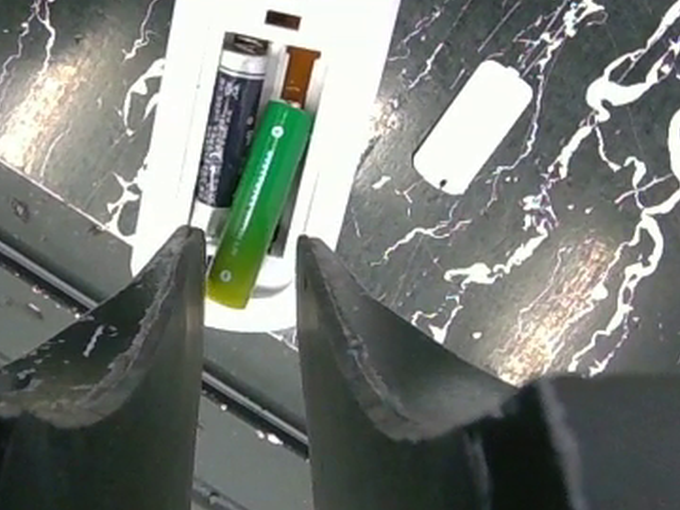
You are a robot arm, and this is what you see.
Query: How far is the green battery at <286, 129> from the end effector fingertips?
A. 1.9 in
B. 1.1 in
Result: B.
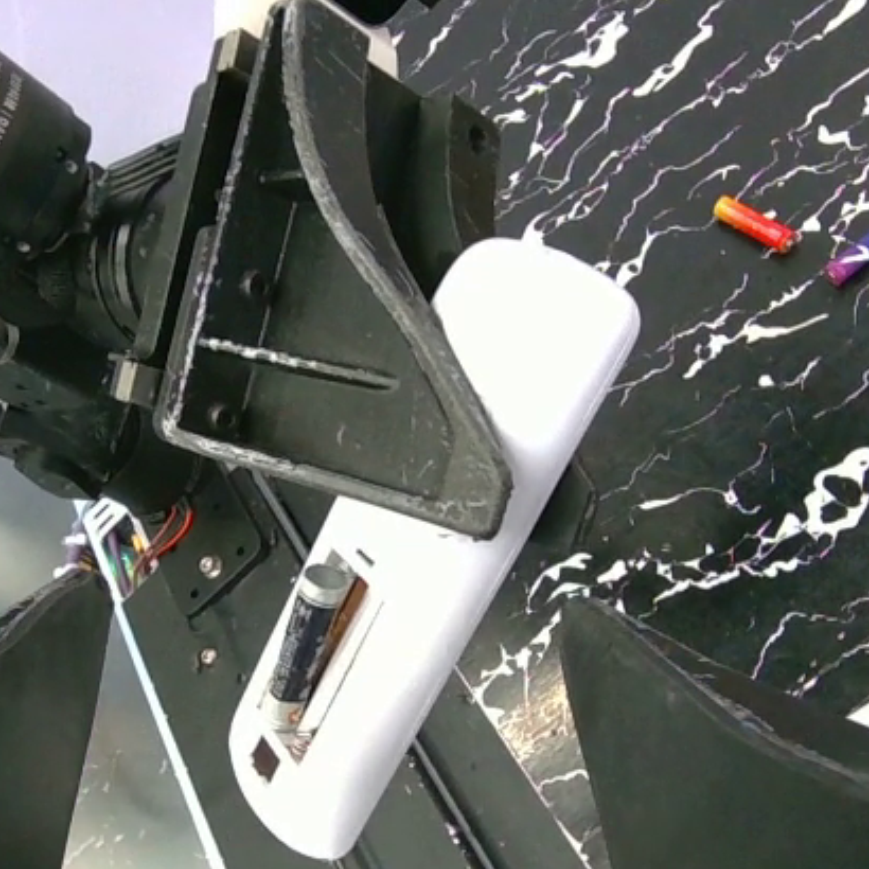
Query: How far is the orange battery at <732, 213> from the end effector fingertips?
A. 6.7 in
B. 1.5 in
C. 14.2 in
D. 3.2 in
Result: C.
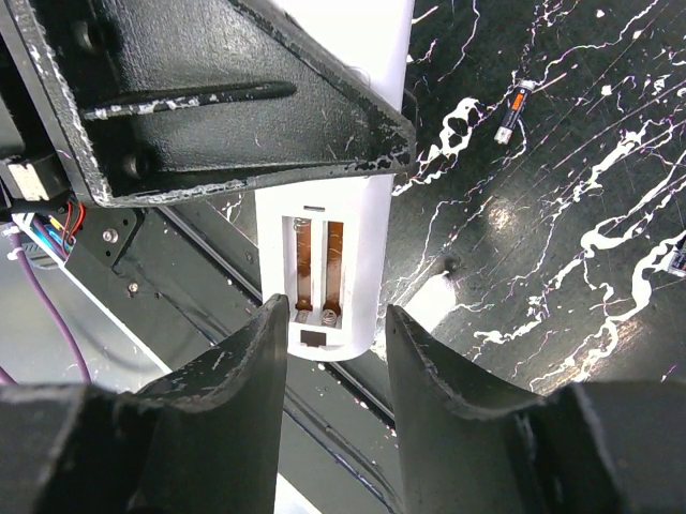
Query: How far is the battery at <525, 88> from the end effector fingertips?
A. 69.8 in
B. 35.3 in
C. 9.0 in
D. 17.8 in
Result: C.
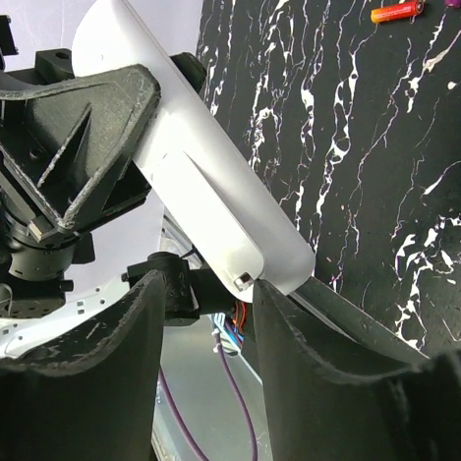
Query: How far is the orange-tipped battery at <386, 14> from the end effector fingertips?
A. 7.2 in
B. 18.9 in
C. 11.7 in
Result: C.
